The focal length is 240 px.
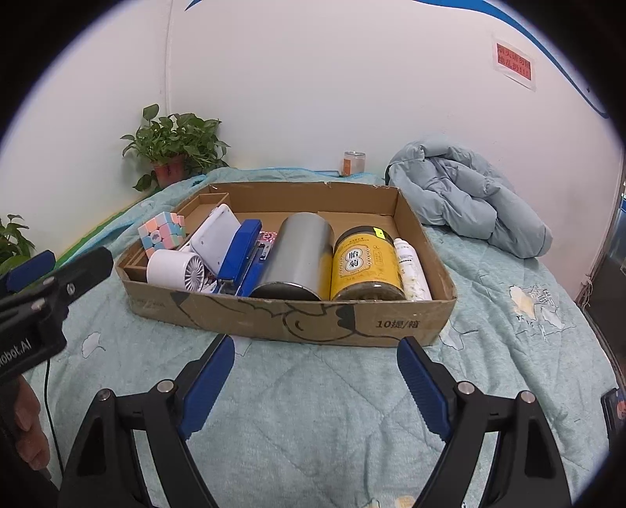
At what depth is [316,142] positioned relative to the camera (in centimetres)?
93.4

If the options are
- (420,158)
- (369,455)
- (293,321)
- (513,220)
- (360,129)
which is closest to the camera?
(369,455)

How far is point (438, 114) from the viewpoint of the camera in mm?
773

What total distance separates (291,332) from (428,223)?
0.418 metres

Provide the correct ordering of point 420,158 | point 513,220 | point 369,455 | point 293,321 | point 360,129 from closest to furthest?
1. point 369,455
2. point 293,321
3. point 513,220
4. point 420,158
5. point 360,129

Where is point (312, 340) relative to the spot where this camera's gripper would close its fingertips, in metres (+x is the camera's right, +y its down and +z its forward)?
(-0.004, 0.040, 0.127)

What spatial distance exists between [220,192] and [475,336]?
609 millimetres

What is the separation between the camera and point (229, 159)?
1.009 meters

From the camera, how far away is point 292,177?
894 mm

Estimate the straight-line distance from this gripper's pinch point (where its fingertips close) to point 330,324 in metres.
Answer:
0.111

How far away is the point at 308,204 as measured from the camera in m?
0.552

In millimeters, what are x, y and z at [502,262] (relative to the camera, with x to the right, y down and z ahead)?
(412, -16, 420)

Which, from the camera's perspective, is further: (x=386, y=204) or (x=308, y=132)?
(x=308, y=132)

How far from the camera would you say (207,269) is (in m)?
0.305

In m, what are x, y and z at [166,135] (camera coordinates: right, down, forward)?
(-0.600, -0.537, 0.734)

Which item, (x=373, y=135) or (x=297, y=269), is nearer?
(x=297, y=269)

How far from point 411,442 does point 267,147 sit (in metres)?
1.100

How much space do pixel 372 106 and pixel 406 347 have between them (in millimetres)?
1014

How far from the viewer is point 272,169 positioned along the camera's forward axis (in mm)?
948

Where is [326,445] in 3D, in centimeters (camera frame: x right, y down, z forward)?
(1.0, 15.6, 17.3)

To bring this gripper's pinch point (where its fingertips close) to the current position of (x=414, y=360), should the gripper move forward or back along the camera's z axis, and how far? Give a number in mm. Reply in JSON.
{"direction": "back", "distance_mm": 40}

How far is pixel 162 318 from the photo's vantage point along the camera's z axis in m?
0.281

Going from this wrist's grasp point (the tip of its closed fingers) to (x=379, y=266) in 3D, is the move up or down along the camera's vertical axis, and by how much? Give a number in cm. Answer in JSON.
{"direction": "up", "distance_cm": 3.9}

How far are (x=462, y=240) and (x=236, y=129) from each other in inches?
39.12

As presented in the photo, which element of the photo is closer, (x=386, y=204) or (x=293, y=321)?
(x=293, y=321)

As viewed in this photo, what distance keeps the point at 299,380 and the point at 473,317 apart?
0.840ft

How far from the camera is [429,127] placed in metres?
0.816
